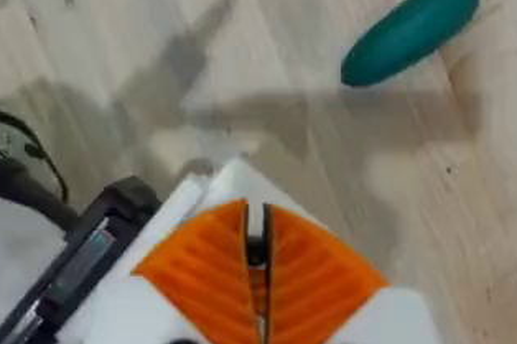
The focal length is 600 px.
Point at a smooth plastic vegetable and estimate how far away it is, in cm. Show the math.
Pixel: (410, 32)
Endpoints: (390, 9), (427, 56)
Span in the image = √((427 − 390)² + (56 − 9)²) = 60 px
Real span ≈ 3.4 cm
Distance = focal length × real span ÷ span in the image = 600 × 3.4 ÷ 60 = 34.0 cm
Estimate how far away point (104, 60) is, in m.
0.386
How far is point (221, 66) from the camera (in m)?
0.383
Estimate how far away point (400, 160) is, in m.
0.385
